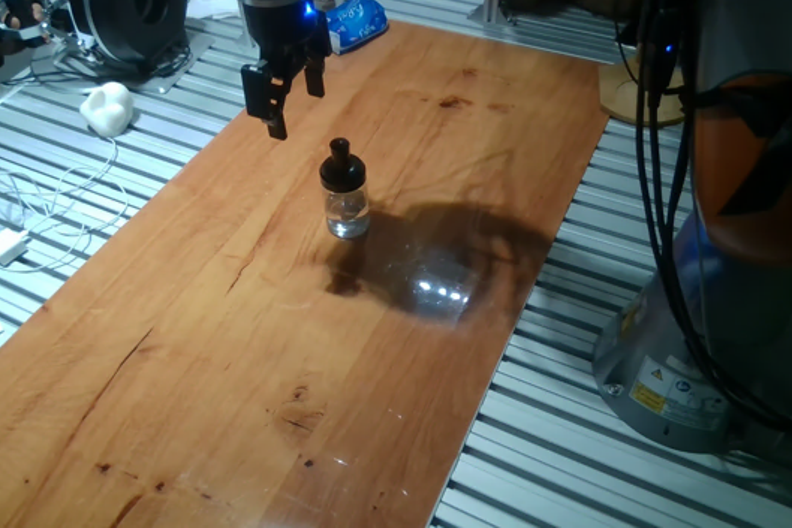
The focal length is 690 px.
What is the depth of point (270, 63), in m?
0.741
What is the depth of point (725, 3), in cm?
46.7
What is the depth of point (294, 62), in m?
0.758
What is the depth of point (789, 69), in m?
0.454
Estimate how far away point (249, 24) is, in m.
0.728
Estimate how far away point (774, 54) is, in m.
0.456
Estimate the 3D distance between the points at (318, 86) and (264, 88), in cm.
12.9
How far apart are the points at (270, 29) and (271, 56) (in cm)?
3.2
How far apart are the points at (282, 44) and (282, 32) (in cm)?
1.4
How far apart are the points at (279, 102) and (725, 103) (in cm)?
46.3
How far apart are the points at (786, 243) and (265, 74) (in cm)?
51.1
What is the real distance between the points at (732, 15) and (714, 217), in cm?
14.3
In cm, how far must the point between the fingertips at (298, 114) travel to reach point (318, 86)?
4.5
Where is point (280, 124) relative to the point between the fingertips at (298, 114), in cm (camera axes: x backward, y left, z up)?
4.8, 1.4, -2.2
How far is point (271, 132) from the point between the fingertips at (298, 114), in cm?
5.6
